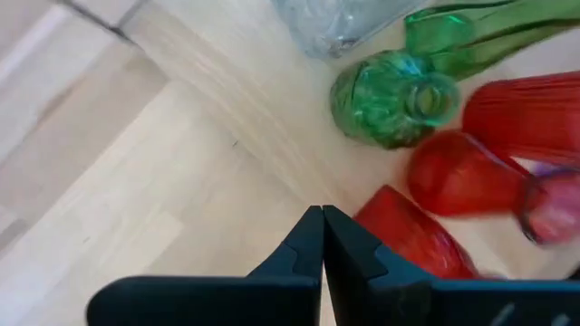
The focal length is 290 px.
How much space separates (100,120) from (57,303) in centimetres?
16.9

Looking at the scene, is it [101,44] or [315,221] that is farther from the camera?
[101,44]

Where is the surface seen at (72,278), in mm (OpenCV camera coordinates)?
(-195, 99, 256)

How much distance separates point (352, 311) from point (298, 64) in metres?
0.178

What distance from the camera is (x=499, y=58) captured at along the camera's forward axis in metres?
0.171

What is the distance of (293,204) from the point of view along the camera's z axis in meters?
0.275

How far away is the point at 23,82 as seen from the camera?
0.223 meters

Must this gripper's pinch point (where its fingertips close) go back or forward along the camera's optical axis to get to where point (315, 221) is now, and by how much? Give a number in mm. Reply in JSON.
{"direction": "back", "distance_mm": 20}

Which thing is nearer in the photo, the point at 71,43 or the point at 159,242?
the point at 71,43

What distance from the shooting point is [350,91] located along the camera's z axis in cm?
17.6

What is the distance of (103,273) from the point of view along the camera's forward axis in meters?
0.259

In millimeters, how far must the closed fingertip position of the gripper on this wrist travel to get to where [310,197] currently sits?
123

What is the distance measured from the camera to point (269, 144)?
219 mm

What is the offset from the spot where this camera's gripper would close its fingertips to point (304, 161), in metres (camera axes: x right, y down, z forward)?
(-0.001, -0.022, 0.116)

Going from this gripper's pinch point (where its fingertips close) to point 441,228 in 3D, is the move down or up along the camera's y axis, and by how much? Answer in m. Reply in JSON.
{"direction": "down", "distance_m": 0.020}

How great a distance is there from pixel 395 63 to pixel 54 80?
0.823ft

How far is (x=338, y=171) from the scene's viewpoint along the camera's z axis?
231 millimetres

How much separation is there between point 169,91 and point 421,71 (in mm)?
190

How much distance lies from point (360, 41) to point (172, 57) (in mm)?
133

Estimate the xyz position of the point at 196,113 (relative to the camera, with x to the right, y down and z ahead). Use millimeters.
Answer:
(-81, -44, 247)

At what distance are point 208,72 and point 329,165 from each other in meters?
0.111

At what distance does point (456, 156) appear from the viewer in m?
0.191

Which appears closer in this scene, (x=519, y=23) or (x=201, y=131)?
(x=519, y=23)

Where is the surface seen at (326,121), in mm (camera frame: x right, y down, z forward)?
(26, -33, 222)

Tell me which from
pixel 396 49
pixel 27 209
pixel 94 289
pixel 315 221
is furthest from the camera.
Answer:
pixel 94 289

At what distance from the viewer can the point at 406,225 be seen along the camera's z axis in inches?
7.56

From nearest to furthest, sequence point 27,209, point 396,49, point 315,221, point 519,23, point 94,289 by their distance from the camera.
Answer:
point 315,221
point 519,23
point 396,49
point 27,209
point 94,289
